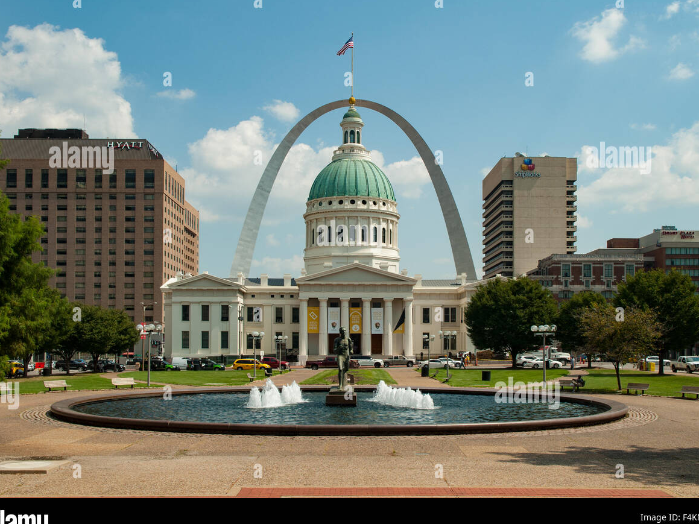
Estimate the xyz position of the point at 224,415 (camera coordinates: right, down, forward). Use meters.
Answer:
(-5.48, 6.72, 28.09)

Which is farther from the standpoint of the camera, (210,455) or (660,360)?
(660,360)

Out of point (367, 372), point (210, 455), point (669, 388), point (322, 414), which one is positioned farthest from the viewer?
point (367, 372)

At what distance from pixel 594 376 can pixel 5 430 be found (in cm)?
4734

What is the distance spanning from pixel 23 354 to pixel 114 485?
6458mm

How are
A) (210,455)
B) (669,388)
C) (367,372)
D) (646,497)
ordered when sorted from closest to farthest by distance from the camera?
1. (646,497)
2. (210,455)
3. (669,388)
4. (367,372)

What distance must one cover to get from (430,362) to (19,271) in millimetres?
61214

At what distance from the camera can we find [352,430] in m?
21.8

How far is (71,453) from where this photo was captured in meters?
18.5

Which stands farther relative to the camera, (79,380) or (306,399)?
(79,380)

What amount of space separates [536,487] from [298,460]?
6438 millimetres

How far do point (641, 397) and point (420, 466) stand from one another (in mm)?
27511

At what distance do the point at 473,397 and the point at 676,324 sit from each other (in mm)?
38152

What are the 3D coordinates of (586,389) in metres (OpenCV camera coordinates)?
(15.87, 8.56, 42.87)

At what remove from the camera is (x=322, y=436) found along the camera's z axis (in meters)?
21.8

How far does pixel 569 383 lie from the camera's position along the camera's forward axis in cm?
4640

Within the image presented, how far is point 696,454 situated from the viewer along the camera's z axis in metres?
18.5

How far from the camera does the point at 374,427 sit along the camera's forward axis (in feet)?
71.8

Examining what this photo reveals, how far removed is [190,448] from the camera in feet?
63.2

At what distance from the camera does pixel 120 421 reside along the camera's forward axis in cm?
2356

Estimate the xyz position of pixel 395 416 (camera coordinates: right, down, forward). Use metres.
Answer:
(2.00, 6.65, 27.58)

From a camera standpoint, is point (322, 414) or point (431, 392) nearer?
point (322, 414)

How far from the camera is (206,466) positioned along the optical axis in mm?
16099
